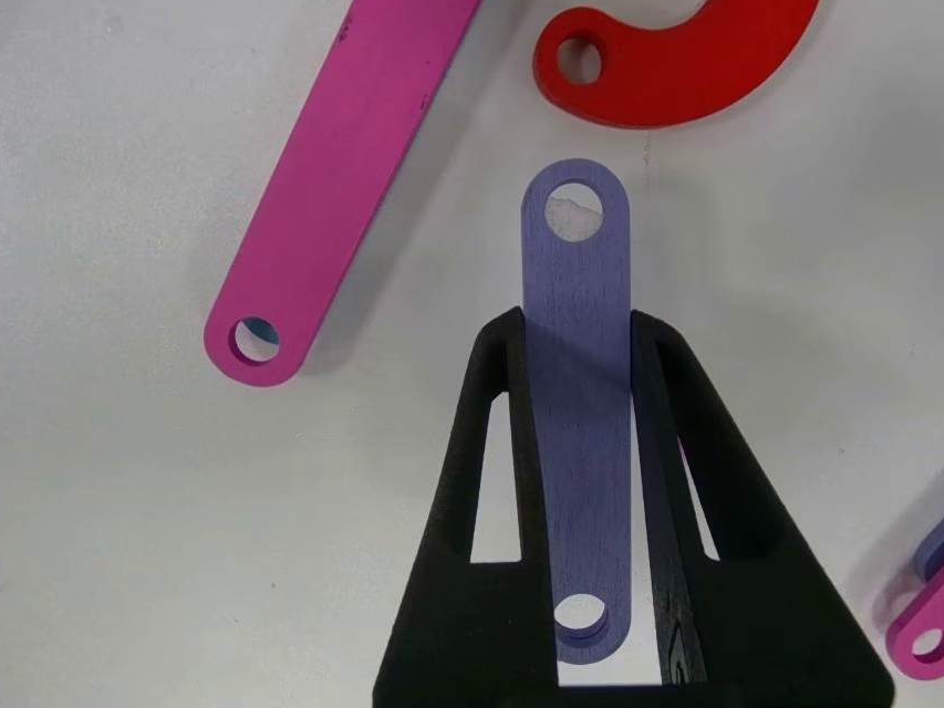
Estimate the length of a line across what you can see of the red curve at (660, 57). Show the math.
Physical span ~ 5.4 cm
Opposite edges: (538, 87), (809, 22)
Span in the image = sqrt((809 - 538)**2 + (87 - 22)**2) = 279 px
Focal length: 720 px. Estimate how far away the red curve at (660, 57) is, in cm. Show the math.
Distance from the camera = focal length * physical span / span in the image = 720 * 5.4 / 279 = 13.9 cm
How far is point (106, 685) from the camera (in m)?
0.165
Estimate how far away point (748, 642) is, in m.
0.070
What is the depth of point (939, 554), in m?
0.172
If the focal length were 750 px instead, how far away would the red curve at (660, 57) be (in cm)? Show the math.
Distance from the camera = focal length * physical span / span in the image = 750 * 5.4 / 279 = 14.5 cm
